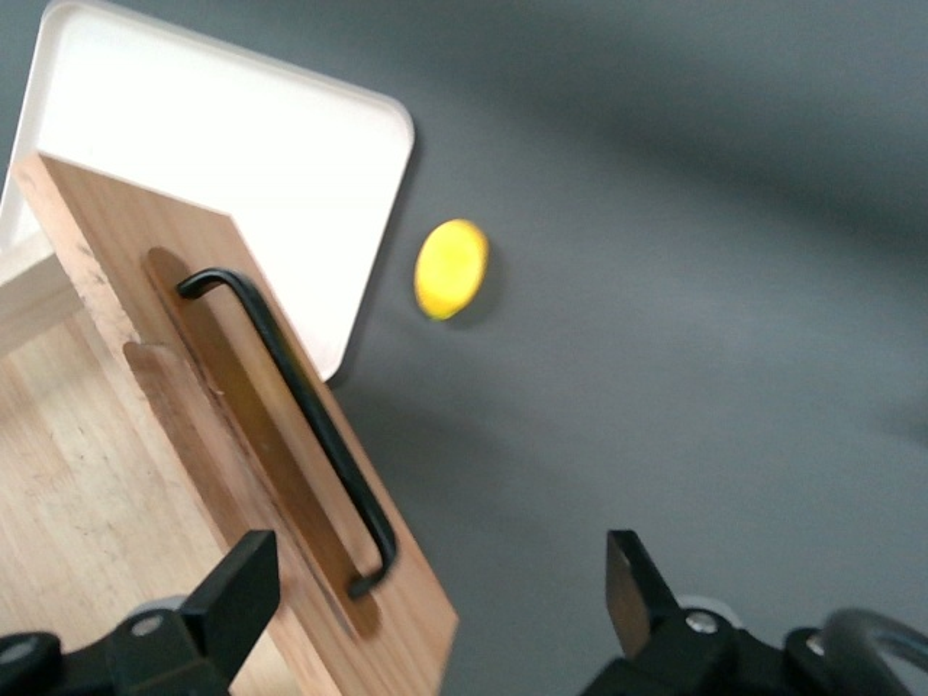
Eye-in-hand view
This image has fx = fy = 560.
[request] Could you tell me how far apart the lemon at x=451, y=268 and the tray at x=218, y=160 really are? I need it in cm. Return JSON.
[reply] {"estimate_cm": 25.2}
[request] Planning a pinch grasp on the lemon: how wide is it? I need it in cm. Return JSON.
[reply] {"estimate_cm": 5.8}
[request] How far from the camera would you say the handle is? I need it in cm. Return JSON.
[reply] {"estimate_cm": 18.7}
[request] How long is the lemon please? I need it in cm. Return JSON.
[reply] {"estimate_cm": 8.5}
